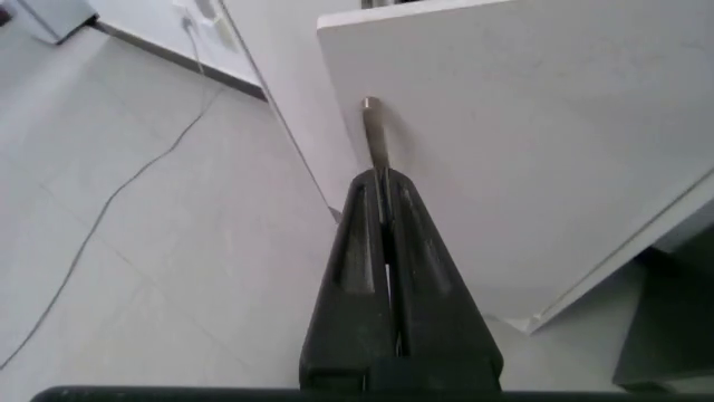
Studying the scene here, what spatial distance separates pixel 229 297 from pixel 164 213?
16.95 inches

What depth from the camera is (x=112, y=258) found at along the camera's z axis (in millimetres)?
1258

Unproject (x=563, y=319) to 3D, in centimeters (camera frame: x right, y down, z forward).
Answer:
(51.3, 29.6, 89.9)

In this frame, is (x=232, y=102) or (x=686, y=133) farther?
(x=232, y=102)

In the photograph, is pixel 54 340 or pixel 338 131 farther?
pixel 54 340

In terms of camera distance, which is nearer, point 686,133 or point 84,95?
point 686,133

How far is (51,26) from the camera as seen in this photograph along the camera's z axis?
187.6cm

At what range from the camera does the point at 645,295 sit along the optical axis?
84.1 centimetres

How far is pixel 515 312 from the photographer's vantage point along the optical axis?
0.82 meters

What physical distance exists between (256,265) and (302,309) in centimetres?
21.4

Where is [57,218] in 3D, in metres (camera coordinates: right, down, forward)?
(-1.129, 0.071, 1.391)

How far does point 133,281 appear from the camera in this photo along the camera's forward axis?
1199 mm

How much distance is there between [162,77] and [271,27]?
1435mm

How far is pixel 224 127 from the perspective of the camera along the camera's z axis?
143.4cm

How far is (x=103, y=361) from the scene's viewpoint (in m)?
1.09

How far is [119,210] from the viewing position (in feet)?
4.43

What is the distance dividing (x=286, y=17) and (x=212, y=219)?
0.94 metres

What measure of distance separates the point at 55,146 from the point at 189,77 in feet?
2.11

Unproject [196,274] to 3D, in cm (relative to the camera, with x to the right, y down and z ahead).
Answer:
(-50.1, 23.6, 116.6)

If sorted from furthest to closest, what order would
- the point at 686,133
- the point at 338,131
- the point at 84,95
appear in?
the point at 84,95, the point at 338,131, the point at 686,133

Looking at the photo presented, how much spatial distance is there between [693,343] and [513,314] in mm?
312

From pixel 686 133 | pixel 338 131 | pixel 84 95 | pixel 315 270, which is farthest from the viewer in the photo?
pixel 84 95

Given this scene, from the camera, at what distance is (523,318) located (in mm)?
861
